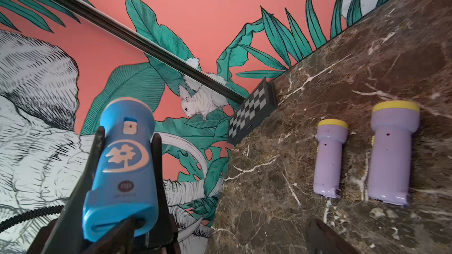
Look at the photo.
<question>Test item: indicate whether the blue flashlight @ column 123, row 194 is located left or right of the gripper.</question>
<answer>It's left for the blue flashlight @ column 123, row 194.</answer>
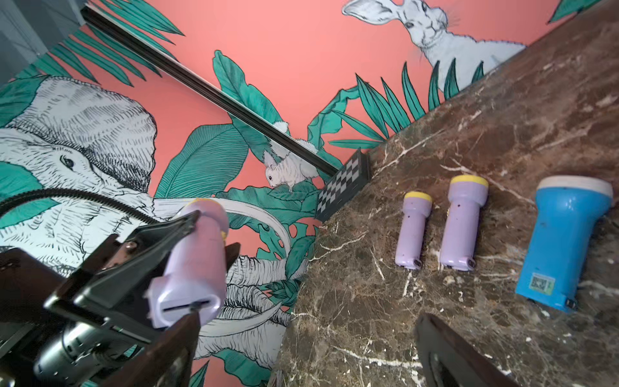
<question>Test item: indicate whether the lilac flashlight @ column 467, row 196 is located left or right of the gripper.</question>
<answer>It's right for the lilac flashlight @ column 467, row 196.</answer>
